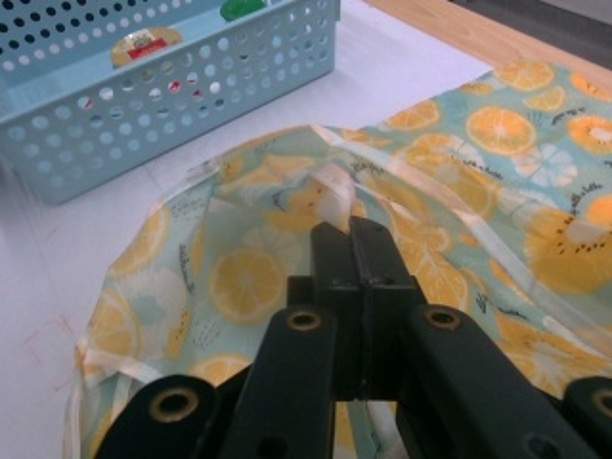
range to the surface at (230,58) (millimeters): 312
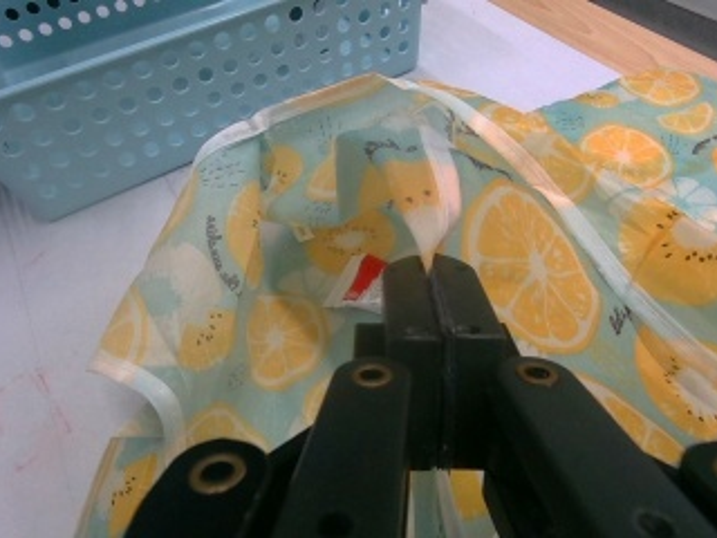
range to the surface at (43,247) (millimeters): 282
